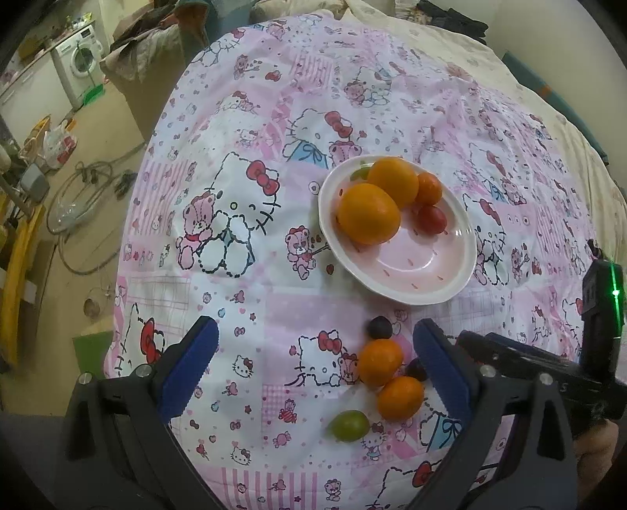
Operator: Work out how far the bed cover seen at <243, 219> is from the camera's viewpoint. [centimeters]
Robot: It's 22.8 centimetres away.
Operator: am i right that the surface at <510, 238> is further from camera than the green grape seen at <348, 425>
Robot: Yes
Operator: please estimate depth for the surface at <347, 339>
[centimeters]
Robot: Around 20.8 centimetres.
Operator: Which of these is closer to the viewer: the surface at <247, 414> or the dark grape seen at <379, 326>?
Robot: Closer: the surface at <247, 414>
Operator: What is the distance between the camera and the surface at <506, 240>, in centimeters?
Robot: The depth is 27.4 centimetres.
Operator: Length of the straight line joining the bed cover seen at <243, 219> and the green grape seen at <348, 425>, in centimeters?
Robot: That's roughly 20.8 centimetres.
